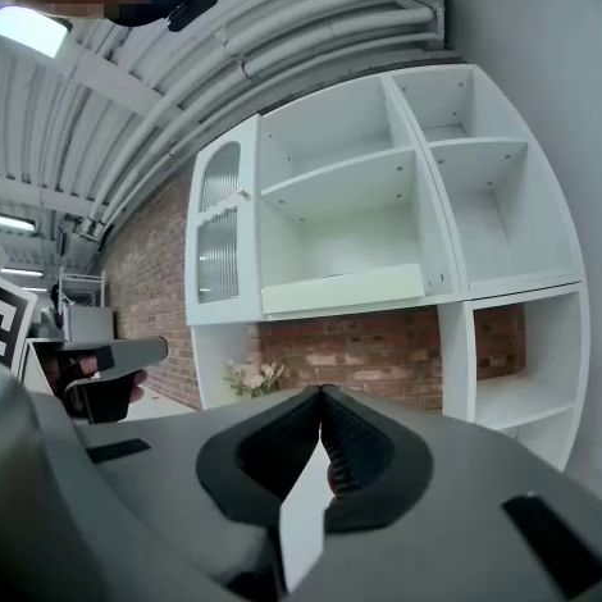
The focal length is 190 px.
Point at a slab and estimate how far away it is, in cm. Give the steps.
Location: (342, 291)
Edges: (340, 274), (344, 306)
Size in the image = √((344 − 340)² + (306 − 274)²) = 32 px
Real size ≈ 5.8 cm
Distance from the camera = focal length × real size / size in the image = 190 × 5.8 / 32 = 34.4 cm
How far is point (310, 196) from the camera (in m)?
0.505
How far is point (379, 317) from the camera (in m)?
0.638
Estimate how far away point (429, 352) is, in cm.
56.7
